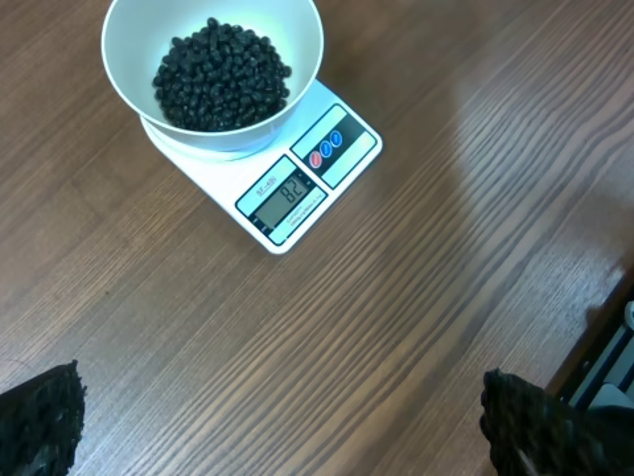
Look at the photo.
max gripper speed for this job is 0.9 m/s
- How far away does the spot at pixel x=411, y=290 sit from the point where this was shot? Tell me briefly.
- I'd estimate 39.3 cm.
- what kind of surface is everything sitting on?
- it's a brown surface with a wood grain pattern.
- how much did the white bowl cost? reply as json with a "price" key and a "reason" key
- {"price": null, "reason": "can't tell the price from a photo"}
- What's the camera depth reading for the bowl near x=214, y=66? Tell me briefly.
- Its depth is about 36.8 cm.
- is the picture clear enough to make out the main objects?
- yes, the main objects are easy to make out, though the image is a little soft.
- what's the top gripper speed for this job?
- 0.9 m/s
